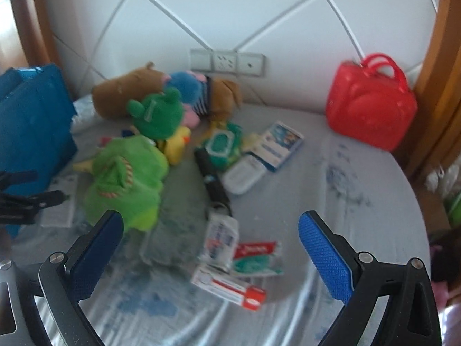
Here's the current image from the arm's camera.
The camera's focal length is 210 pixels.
The real width of the green plush at (157,117) is roughly 12 centimetres.
The camera depth at the blue bin at (32,118) is 33 centimetres.
The green plush at (157,117) is at a depth of 43 centimetres.
